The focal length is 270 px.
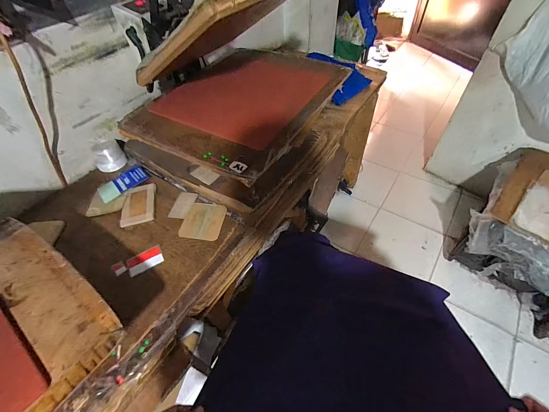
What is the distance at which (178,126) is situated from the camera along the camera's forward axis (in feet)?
2.318

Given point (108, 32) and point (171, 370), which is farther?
point (108, 32)

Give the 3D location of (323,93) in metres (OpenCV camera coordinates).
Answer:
(0.140, -0.322, 0.771)

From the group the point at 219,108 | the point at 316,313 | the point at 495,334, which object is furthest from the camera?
the point at 495,334

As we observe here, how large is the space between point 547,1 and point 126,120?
171.8 centimetres

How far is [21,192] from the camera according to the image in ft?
2.596

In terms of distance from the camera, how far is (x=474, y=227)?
1219 millimetres

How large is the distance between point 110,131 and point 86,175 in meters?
0.171

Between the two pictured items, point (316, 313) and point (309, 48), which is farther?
point (309, 48)

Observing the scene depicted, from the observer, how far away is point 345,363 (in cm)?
59.0

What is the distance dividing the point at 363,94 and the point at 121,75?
931 mm

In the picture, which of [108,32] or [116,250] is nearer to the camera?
[116,250]

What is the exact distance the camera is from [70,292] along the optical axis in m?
0.474

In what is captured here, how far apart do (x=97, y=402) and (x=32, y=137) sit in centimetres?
69.9

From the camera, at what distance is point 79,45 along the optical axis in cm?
76.4

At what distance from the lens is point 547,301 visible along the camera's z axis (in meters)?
1.231

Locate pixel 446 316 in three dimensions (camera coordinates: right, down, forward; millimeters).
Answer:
(369, 236, 581)

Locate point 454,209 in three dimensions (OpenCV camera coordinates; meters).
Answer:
(1.181, 0.023, 1.778)

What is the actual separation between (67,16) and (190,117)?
41.6 cm

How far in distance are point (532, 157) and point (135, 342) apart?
1.889 m

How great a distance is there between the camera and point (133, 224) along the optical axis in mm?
751

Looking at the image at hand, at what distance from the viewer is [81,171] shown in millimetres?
904

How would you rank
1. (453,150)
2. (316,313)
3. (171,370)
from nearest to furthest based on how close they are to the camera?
(171,370)
(316,313)
(453,150)
